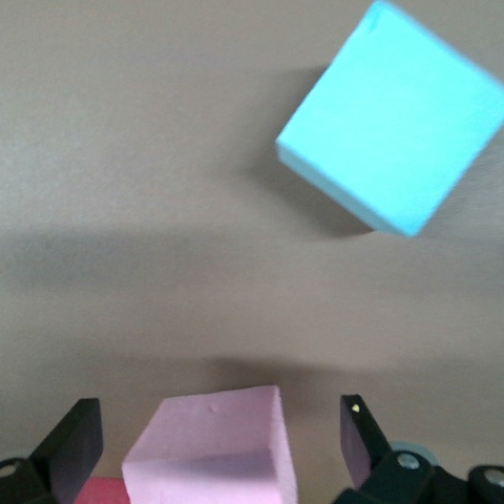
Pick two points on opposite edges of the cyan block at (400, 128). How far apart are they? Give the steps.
Physical span ~ 6.0 cm
Edge pixels: (324, 73), (462, 173)
Span in pixels = sqrt((462 - 324)**2 + (173 - 73)**2) = 170 px
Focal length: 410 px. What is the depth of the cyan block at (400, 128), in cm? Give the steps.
Distance from the camera = focal length * physical span / span in pixels = 410 * 6.0 / 170 = 14.5 cm
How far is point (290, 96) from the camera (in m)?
0.201
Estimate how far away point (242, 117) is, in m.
0.204
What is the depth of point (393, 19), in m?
0.139
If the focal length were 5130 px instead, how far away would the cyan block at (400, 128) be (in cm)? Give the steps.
Distance from the camera = focal length * physical span / span in pixels = 5130 * 6.0 / 170 = 181.1 cm
